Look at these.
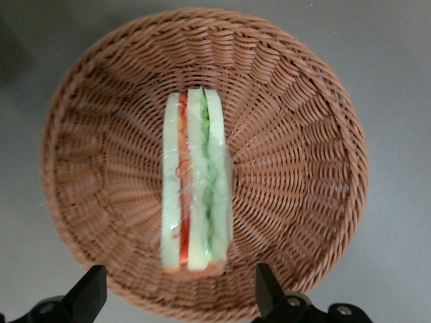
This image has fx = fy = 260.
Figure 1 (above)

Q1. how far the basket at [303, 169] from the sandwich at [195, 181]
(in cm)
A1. 11.1

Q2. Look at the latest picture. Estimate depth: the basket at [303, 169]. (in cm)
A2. 25.5

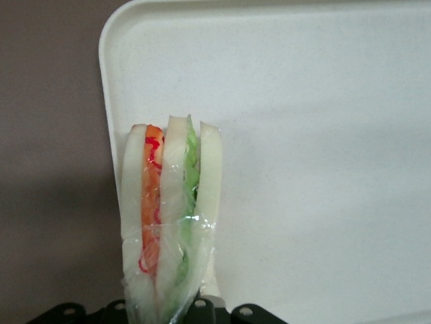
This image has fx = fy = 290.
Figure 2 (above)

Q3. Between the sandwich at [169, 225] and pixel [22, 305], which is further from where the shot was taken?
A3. pixel [22, 305]

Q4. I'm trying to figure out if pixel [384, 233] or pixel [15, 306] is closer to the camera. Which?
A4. pixel [15, 306]

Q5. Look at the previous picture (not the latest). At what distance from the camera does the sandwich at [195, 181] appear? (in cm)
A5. 21.2

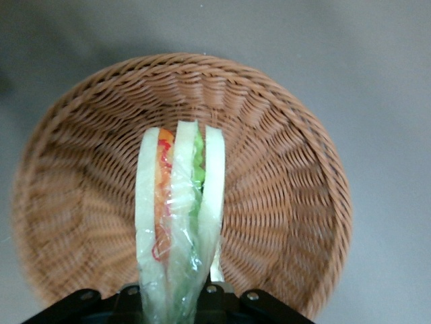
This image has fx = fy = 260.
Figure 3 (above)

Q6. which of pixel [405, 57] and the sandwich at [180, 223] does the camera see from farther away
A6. pixel [405, 57]

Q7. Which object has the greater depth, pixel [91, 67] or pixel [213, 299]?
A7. pixel [91, 67]

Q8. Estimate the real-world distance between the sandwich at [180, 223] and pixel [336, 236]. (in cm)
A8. 16.4

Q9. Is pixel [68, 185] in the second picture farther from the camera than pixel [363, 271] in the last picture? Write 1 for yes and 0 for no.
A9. 0

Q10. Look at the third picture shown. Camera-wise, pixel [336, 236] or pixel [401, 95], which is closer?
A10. pixel [336, 236]

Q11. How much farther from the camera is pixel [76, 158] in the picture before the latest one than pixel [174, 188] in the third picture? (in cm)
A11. 6.8

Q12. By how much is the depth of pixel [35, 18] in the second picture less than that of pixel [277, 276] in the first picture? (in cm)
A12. 7.2

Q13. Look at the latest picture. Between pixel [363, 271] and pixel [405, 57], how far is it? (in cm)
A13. 22.7

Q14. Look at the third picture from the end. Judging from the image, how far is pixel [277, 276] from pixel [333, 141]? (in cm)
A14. 14.3

